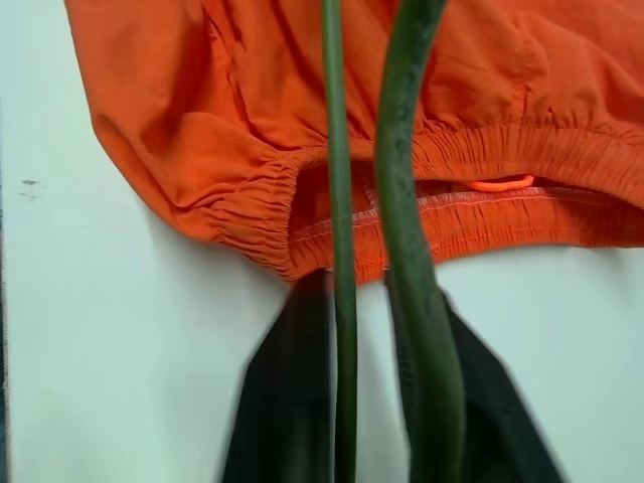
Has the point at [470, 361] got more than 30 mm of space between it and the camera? yes
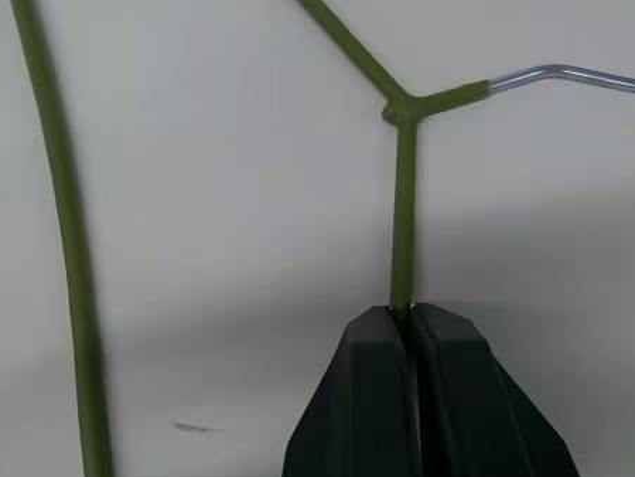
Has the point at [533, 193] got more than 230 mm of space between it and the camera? no
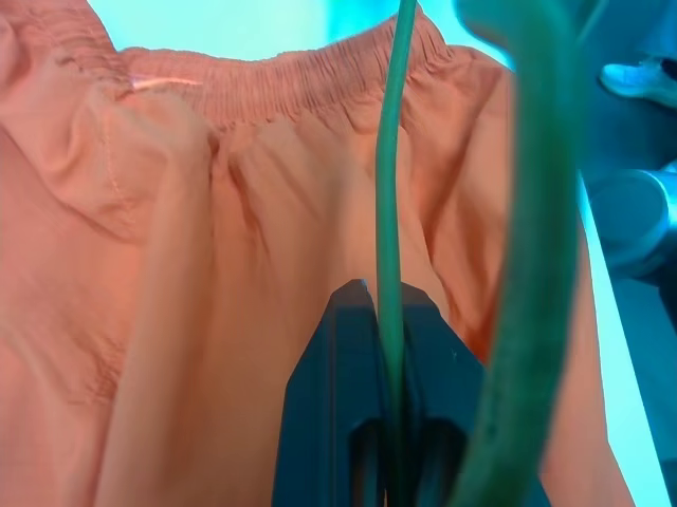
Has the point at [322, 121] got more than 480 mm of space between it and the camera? no
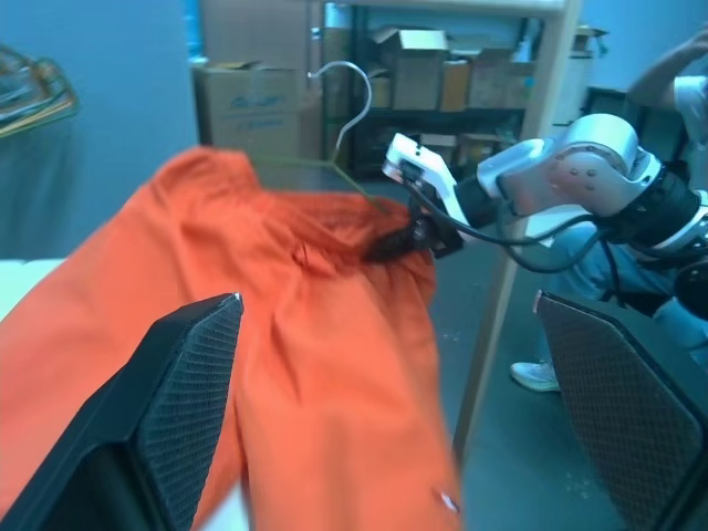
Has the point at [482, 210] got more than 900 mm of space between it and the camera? no
